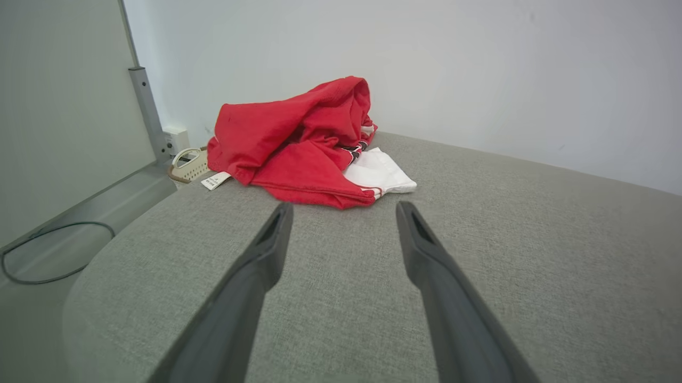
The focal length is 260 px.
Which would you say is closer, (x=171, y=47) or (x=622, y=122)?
(x=622, y=122)

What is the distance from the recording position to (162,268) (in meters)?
0.226

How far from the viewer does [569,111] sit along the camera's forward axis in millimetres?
530

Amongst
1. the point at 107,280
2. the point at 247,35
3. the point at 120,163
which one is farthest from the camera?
the point at 120,163

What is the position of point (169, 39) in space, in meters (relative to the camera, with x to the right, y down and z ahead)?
(-0.496, -0.427, 0.746)

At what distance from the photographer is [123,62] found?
691 millimetres

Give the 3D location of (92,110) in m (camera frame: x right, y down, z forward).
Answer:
(-0.629, -0.189, 0.642)

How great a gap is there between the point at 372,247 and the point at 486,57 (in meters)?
0.520

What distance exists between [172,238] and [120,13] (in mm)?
761

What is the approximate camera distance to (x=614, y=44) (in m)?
0.458

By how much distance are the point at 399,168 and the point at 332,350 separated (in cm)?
22.4

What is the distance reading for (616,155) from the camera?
1.757 ft

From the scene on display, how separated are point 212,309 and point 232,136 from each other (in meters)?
0.294

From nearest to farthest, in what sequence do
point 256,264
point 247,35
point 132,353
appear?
point 256,264, point 132,353, point 247,35

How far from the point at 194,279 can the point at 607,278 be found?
1.164ft

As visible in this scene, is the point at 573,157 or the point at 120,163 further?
the point at 120,163

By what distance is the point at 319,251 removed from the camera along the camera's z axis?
0.773 feet

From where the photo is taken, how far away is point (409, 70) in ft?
1.941

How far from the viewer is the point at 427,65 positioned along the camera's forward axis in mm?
576

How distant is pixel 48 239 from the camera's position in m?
0.640

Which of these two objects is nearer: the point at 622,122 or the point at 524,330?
the point at 524,330

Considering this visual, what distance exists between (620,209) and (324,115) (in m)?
0.384

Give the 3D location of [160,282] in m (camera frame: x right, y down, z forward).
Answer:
(-0.150, 0.083, 0.217)
